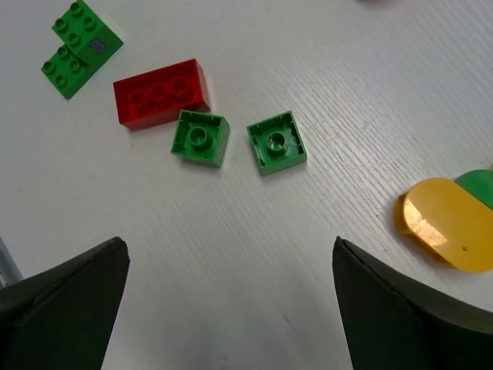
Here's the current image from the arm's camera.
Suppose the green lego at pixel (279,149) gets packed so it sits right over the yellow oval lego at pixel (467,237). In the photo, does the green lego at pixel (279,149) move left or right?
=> Right
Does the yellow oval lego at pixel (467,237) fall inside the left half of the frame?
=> No
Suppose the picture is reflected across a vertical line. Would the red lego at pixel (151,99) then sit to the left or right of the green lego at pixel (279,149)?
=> Right
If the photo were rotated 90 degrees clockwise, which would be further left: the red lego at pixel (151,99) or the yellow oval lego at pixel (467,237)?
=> The yellow oval lego
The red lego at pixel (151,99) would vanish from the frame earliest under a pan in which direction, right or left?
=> Right
